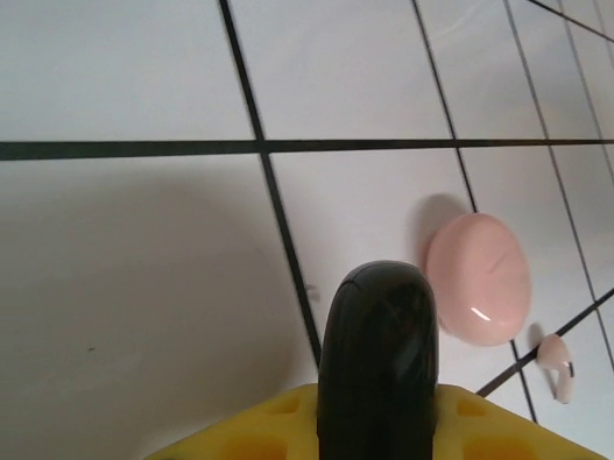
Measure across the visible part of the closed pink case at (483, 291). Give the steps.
Real size ≈ 4.7 cm
Edge pixels: (461, 217), (500, 344)
Size in pixels = √((500 - 461)² + (344 - 217)²) = 133 px
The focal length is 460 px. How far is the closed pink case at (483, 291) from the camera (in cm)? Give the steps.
Depth = focal length · real size / size in pixels = 460 · 4.7 / 133 = 16.3 cm
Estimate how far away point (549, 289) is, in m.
0.233
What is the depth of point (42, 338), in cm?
8.6
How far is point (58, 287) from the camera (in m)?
0.090
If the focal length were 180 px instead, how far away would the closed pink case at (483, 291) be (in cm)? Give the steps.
Depth = focal length · real size / size in pixels = 180 · 4.7 / 133 = 6.4 cm
